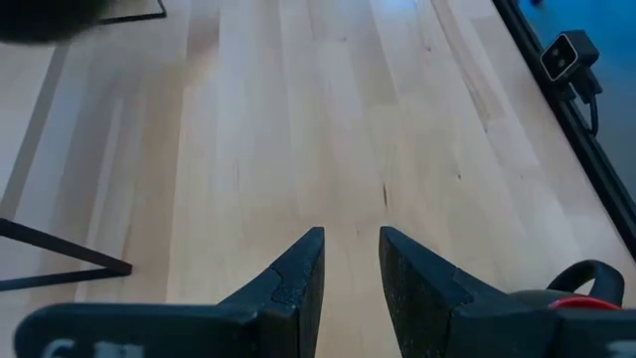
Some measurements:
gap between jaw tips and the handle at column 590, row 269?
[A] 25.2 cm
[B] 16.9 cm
A
